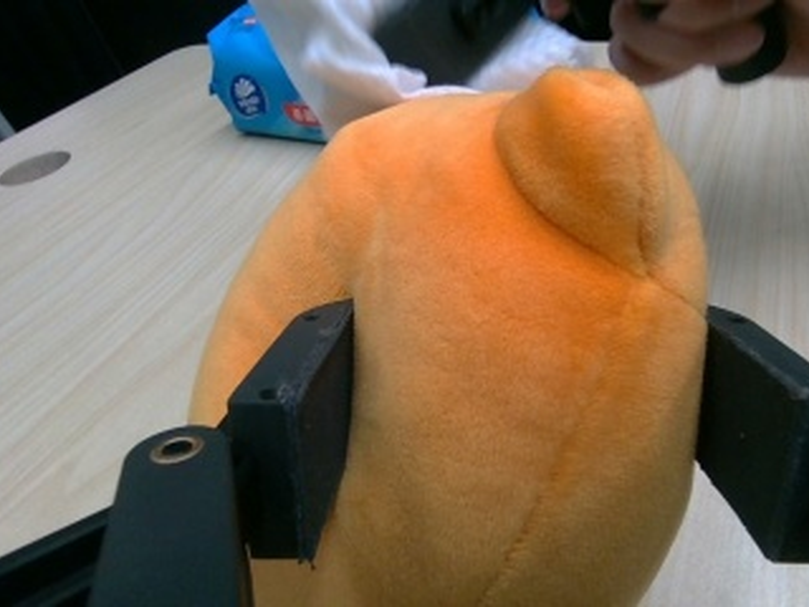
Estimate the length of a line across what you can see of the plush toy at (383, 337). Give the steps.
Actual size ≈ 8.4 cm
Opposite edges: (211, 337), (704, 337)
Size in the image = 704 − 211 = 493 px
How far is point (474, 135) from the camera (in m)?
0.099
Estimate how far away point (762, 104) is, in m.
0.327
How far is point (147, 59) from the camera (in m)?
1.303
